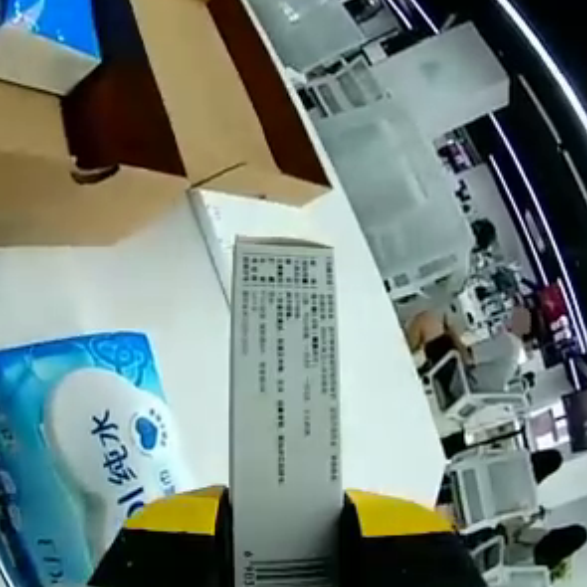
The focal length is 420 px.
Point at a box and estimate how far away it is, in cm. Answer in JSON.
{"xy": [36, 38], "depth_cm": 22.8}
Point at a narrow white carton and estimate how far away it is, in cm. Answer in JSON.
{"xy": [285, 377], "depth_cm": 9.9}
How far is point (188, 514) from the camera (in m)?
0.090
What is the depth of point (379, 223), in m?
1.024
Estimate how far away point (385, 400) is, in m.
0.678
